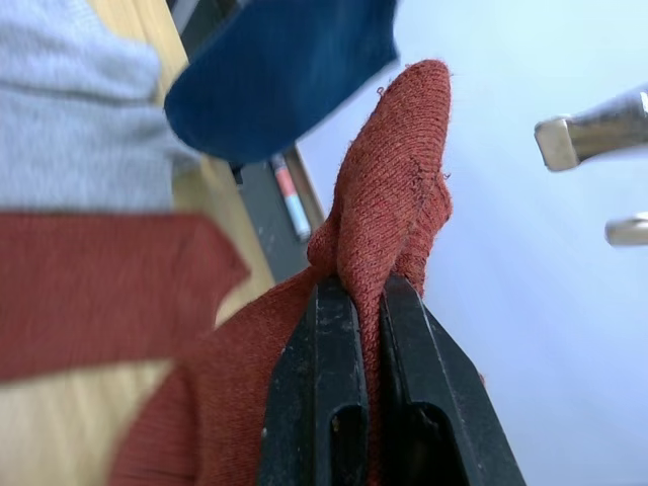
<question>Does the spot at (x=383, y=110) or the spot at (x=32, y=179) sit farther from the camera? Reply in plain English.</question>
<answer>Probably the spot at (x=32, y=179).</answer>
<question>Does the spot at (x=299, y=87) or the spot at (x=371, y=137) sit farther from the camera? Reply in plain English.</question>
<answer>Probably the spot at (x=299, y=87).</answer>
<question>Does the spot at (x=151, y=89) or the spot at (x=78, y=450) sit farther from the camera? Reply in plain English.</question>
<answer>Probably the spot at (x=151, y=89).</answer>
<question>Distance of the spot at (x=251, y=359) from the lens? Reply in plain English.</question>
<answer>Maybe 102 mm.</answer>
